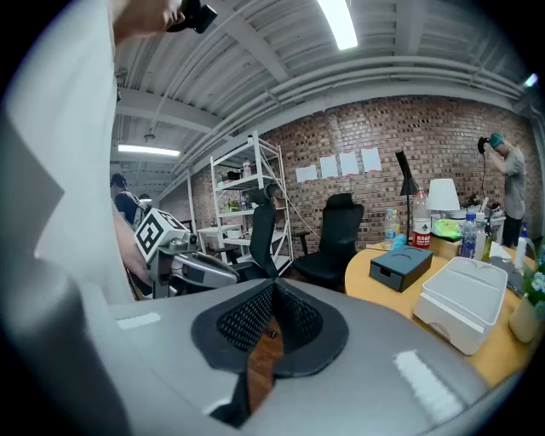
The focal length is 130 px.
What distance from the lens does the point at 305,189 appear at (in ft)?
5.70

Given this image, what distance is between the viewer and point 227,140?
89.92 inches

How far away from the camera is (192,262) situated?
0.16 m

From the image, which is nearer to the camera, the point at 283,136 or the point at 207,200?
the point at 283,136

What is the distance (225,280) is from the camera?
0.554 feet

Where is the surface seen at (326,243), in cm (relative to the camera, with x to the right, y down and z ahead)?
(59.2, 28.3, 135.8)

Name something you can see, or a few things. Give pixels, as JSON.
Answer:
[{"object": "box", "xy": [400, 265]}]

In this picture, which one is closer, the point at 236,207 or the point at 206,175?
the point at 236,207

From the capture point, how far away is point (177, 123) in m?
1.48

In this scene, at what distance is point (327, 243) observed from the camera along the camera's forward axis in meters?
1.35

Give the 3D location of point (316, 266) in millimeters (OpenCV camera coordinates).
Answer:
(383, 432, 1077)

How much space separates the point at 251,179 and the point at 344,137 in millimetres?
1271

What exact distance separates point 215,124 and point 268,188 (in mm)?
1971

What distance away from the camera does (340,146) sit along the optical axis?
1393mm

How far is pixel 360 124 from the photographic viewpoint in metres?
1.20

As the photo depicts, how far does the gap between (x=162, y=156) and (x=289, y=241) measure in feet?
11.98

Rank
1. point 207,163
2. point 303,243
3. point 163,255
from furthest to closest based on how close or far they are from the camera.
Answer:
point 207,163 > point 303,243 > point 163,255

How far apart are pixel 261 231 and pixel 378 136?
171.8 centimetres
